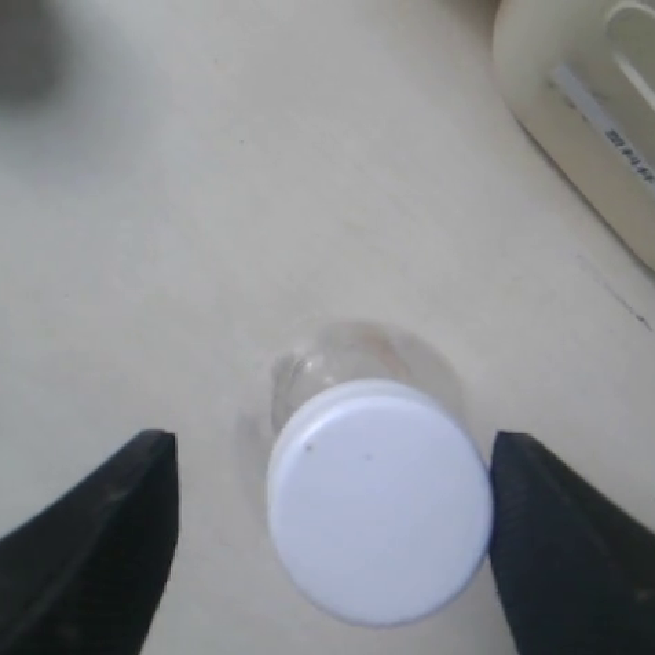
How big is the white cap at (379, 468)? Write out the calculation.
Physical size ~ 4.1 cm
Opposite edges: (379, 379), (379, 625)
Size in the image = 625 - 379 = 246 px
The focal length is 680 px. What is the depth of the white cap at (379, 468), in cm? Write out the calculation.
Distance = focal length * physical size / size in the image = 680 * 4.1 / 246 = 11.3 cm
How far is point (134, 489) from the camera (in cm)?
9.5
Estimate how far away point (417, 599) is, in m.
0.113
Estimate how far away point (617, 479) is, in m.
0.276
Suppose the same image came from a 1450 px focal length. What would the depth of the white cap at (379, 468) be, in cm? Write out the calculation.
Distance = focal length * physical size / size in the image = 1450 * 4.1 / 246 = 24.2 cm
